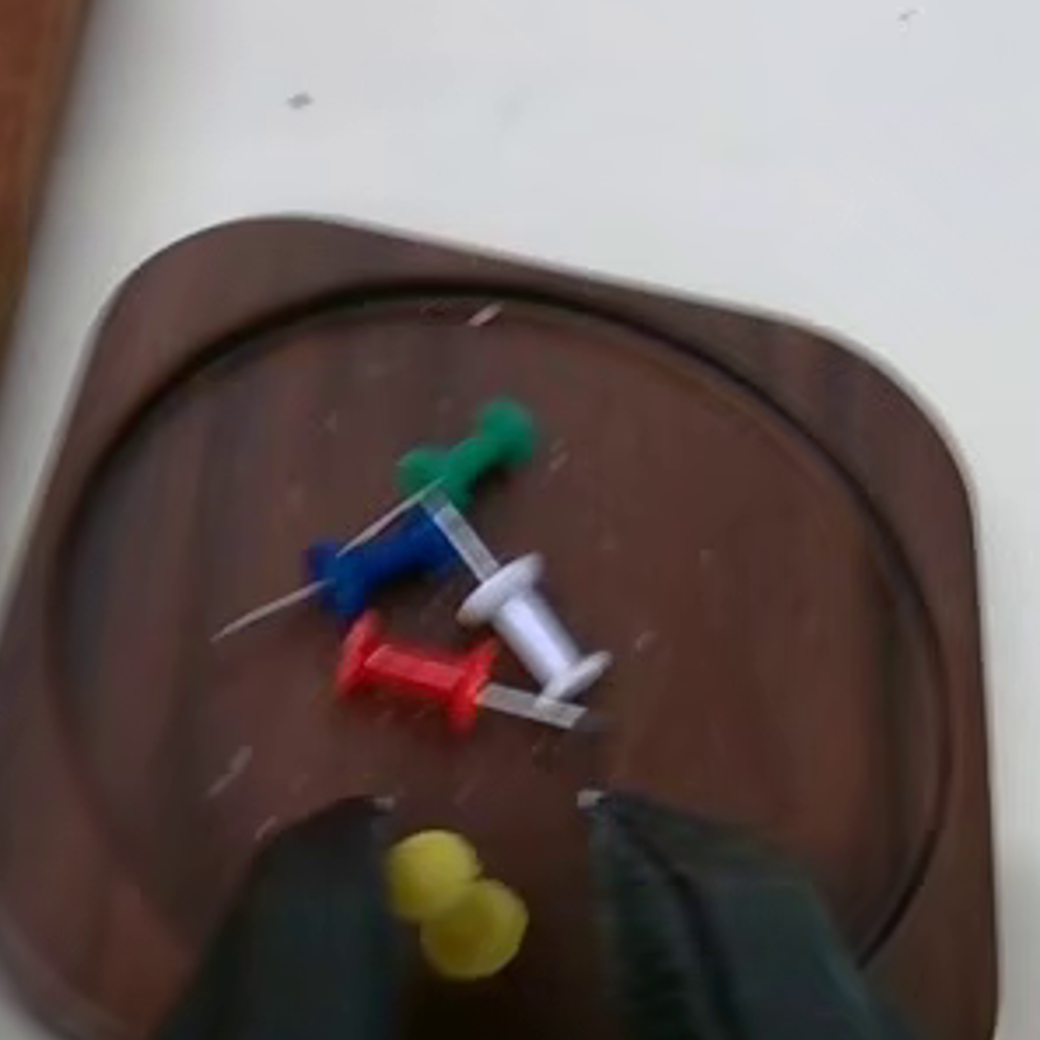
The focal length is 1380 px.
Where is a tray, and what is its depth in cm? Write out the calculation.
Position in the image: (835, 583)
Edges: (7, 608), (990, 764)
Size in the image = sqrt((990 - 7)**2 + (764 - 608)**2) = 995 px
True size ~ 8.8 cm
Distance = focal length * true size / size in the image = 1380 * 8.8 / 995 = 12.2 cm
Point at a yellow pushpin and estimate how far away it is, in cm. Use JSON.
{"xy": [460, 915], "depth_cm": 10.3}
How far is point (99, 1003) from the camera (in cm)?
10.3
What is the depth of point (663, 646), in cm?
12.5
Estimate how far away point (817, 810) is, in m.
0.119
